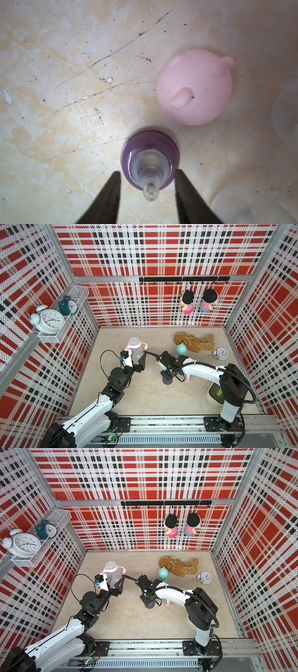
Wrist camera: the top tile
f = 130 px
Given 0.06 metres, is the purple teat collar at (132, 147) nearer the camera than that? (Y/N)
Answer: N
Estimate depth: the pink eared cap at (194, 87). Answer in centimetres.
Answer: Its depth is about 9.3 centimetres.
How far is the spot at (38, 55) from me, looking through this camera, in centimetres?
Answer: The depth is 13.2 centimetres.
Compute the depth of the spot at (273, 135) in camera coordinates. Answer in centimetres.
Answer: Depth: 15.6 centimetres.
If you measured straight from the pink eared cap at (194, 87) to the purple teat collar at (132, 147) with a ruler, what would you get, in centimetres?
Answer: It comes to 8.1 centimetres.
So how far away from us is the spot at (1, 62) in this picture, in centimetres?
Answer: It's 13.3 centimetres away.
